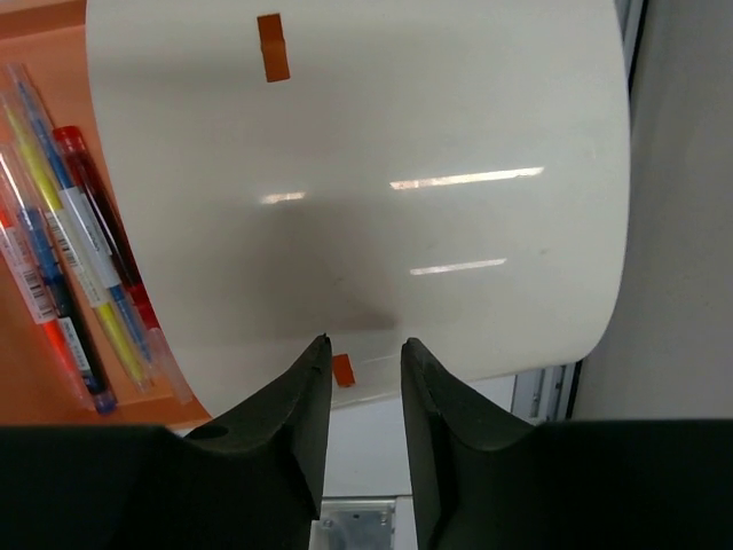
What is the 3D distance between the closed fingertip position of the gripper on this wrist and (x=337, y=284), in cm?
2.3

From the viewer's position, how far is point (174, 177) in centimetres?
13.6

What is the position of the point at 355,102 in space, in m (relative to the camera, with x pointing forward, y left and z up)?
(0.136, 0.006, 0.054)

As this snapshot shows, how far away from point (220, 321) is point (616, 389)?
0.414 m

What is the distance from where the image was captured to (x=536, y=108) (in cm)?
13.8

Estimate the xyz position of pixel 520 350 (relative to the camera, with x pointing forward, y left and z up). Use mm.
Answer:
(182, -59, -28)

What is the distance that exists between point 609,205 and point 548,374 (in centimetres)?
37.5

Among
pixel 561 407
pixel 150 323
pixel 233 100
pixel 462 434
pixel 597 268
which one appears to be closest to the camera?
pixel 462 434

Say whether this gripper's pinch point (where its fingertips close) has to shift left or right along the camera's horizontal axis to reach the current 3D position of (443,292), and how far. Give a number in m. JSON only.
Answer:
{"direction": "right", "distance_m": 0.027}

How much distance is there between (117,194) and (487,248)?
0.118 meters

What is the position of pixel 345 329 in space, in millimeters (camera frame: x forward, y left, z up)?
(160, 10, -17)

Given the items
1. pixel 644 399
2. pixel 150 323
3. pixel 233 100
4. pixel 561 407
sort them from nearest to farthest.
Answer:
pixel 233 100 → pixel 150 323 → pixel 644 399 → pixel 561 407

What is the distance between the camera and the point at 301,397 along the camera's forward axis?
0.093 m

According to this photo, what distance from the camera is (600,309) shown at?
17.1 cm

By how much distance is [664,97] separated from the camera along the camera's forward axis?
0.376 m

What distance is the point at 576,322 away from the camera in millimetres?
175

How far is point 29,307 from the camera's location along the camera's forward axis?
0.716 ft

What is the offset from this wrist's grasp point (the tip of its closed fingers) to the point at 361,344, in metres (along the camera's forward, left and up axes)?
(0.016, 0.002, -0.002)

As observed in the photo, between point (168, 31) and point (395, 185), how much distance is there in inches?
3.32

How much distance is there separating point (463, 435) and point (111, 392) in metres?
0.233

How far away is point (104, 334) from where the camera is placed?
22.6 cm

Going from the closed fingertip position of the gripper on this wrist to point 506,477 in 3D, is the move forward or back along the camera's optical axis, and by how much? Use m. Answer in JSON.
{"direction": "back", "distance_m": 0.102}

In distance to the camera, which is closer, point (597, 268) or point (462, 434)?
point (462, 434)

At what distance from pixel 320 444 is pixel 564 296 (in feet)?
0.339

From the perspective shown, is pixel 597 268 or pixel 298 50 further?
pixel 597 268

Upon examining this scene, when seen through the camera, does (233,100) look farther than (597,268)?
No

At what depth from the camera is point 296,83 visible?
13.5 centimetres
